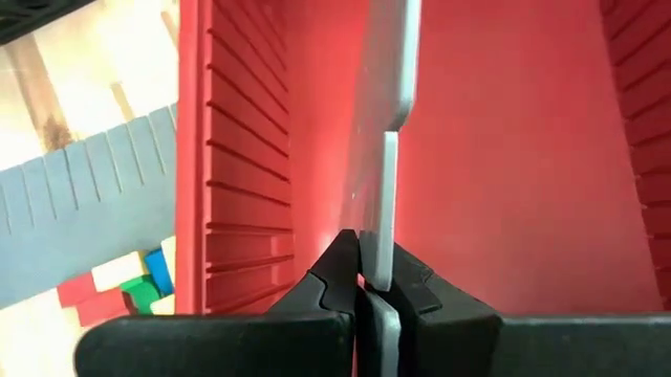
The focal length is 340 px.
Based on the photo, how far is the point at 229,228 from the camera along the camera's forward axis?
25.5 cm

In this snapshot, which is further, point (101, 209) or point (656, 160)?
point (101, 209)

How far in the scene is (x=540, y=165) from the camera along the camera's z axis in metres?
0.361

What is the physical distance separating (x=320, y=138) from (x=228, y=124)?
0.496 feet

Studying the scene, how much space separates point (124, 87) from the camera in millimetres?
492

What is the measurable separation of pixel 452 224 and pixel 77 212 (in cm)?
48.9

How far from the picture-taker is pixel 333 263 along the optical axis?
0.258 ft

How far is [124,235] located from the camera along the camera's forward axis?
0.453 m

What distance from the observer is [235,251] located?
0.260m

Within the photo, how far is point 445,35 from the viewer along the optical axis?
40.2 cm

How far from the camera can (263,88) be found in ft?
1.165

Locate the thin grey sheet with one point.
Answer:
(380,136)

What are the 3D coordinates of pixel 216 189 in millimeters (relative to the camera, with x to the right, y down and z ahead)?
(-83, 0, 246)

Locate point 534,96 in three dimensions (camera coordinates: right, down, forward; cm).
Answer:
(22.4, -10.2, 37.4)

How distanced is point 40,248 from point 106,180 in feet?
0.412

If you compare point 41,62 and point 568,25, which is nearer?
point 568,25

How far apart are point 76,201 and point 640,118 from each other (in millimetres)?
677
